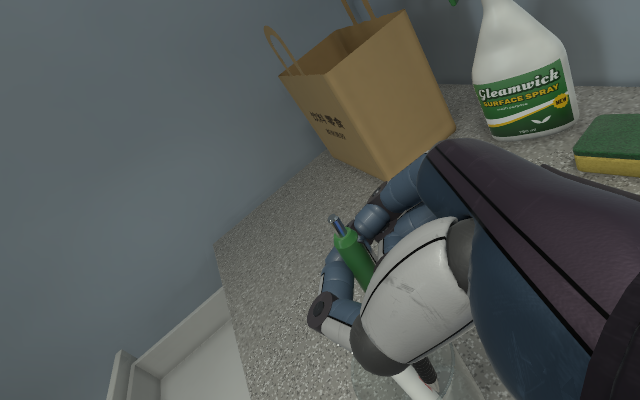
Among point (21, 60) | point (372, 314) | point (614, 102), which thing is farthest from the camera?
point (21, 60)

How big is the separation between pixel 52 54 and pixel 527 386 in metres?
0.834

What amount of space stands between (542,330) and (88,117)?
2.690 ft

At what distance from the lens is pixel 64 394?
2.730 ft

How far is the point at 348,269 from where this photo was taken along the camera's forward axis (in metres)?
0.135

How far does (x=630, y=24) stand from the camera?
0.396 metres

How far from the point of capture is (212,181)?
31.91 inches

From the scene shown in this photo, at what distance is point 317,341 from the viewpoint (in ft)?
1.385

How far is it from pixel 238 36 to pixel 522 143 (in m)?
0.593

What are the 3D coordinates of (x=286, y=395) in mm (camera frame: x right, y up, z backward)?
(-38, -223, -390)

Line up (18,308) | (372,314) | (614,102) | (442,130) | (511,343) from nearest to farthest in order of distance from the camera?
(511,343), (372,314), (614,102), (442,130), (18,308)

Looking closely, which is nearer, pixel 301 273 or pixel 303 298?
pixel 303 298

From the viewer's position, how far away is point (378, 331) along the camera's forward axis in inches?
3.39

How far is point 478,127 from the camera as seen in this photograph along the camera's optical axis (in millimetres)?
557

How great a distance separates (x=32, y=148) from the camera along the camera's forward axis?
661mm

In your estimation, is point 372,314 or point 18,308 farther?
point 18,308

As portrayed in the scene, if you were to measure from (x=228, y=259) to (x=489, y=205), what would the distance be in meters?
0.686

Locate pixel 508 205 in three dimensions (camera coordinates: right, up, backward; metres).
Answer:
(0.037, -0.001, -0.066)

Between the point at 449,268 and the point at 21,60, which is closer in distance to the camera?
the point at 449,268

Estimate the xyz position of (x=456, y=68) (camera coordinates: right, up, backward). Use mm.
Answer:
(271, 261, -680)

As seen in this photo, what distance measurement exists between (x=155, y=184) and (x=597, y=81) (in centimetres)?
81.6

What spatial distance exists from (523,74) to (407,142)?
18.6 centimetres

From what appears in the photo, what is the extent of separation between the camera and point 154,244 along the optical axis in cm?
80.4
